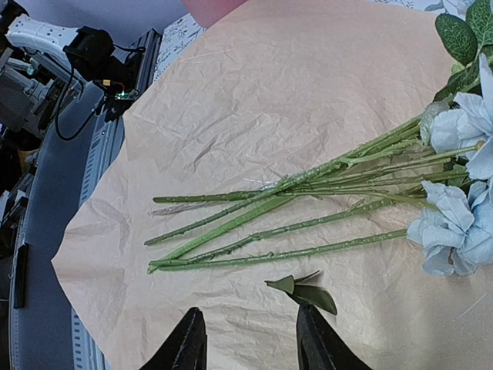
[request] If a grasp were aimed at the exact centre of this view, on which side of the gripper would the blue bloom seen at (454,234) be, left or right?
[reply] Right
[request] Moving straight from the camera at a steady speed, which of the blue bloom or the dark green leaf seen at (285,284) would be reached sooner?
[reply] The blue bloom
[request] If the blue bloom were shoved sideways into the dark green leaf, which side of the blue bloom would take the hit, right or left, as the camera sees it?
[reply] Left
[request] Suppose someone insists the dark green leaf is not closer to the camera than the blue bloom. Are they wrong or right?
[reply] Right
